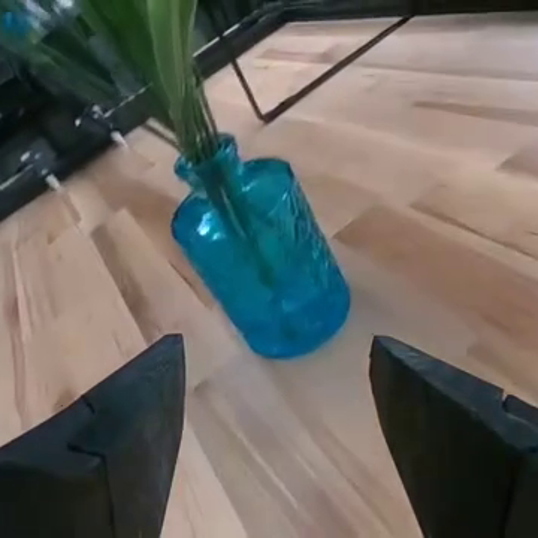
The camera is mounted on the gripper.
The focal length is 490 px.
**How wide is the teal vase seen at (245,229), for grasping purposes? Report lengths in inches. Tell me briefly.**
Width-wise, the teal vase seen at (245,229) comes in at 2.3 inches.

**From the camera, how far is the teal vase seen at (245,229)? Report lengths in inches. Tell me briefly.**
The distance between the lens and the teal vase seen at (245,229) is 8.1 inches.

